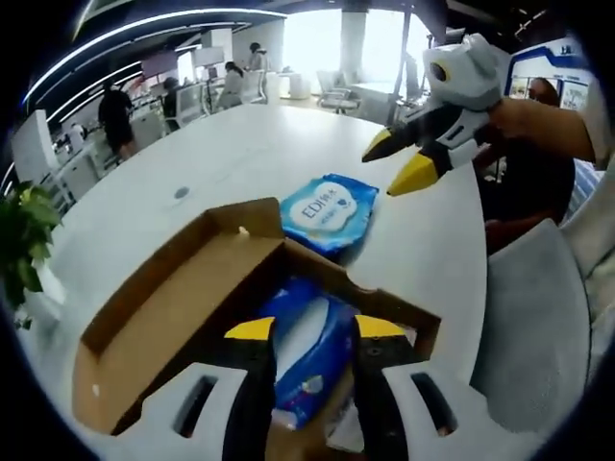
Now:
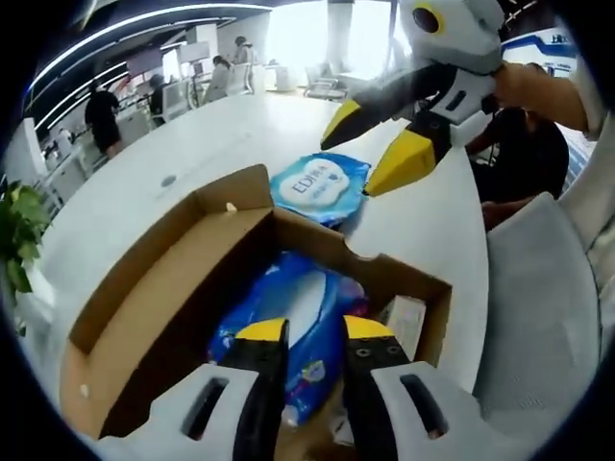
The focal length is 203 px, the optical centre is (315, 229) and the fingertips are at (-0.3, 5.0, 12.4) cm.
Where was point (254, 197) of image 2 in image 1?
[265, 228]
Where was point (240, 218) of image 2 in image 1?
[253, 247]
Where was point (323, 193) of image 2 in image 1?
[331, 218]
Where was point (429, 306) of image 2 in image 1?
[419, 334]
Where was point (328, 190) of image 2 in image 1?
[336, 216]
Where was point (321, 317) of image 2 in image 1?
[321, 339]
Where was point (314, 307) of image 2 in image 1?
[316, 331]
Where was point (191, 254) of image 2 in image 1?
[205, 271]
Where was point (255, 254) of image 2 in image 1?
[265, 279]
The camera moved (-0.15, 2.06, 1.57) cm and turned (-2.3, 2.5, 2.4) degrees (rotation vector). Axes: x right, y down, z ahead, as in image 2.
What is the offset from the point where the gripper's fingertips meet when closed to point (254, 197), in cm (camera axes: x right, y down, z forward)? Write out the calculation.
Same point in image 1: (265, 228)
Lens distortion: small
Corrected for the turn = (265, 228) rotated by (2.3, -2.5, -2.4) degrees = (255, 222)
Shift in y = 222 - 197 = 25 px
Pixels from centre = 222 - 229 = -7 px
Depth = (focal length * move down - pixels from centre * move ahead) / shift = (203 * 2.06 - (-7) * 1.57) / 25 = (418.18 - (-10.99)) / 25 = 429.17 / 25 = 17.2 cm
Right of the camera ~ -5.4 cm
Down from the camera ~ -2.8 cm
Offset = (right, down, depth) - fingertips = (-5.4, -2.8, 17.2) - (-0.3, 5.0, 12.4) = (-5.1, -7.8, 4.8) cm
Would closing now pinch that exact spot? no
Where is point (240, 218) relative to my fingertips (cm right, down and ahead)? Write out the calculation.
Same point in image 1: (253, 247)
Lens distortion: small
Corrected for the turn = (253, 247) rotated by (2.3, -2.5, -2.4) degrees = (244, 242)
Shift in y = 242 - 218 = 24 px
Pixels from centre = 242 - 229 = 13 px
Depth = (focal length * move down - pixels from centre * move ahead) / shift = (203 * 2.06 - 13 * 1.57) / 24 = (418.18 - 20.41) / 24 = 397.77 / 24 = 16.6 cm
Right of the camera ~ -6.4 cm
Down from the camera ~ -0.9 cm
Offset = (right, down, depth) - fingertips = (-6.4, -0.9, 16.6) - (-0.3, 5.0, 12.4) = (-6.1, -5.9, 4.2) cm
Would closing now pinch that exact spot? no
